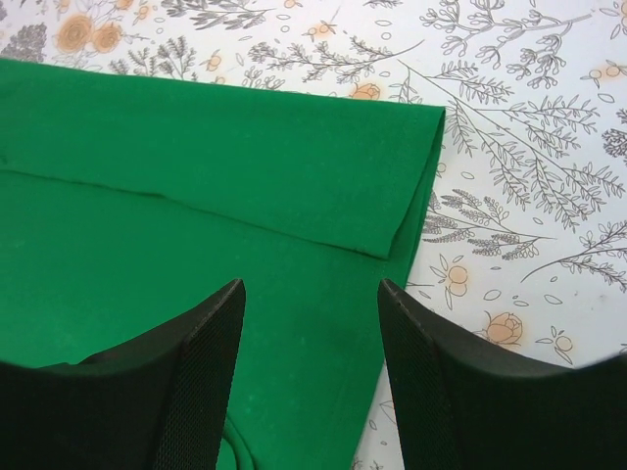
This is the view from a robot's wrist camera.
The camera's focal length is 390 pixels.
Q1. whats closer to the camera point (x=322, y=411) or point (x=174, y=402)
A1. point (x=174, y=402)

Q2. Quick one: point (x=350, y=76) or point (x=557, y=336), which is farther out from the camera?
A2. point (x=350, y=76)

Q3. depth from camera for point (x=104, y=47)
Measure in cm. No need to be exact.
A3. 34

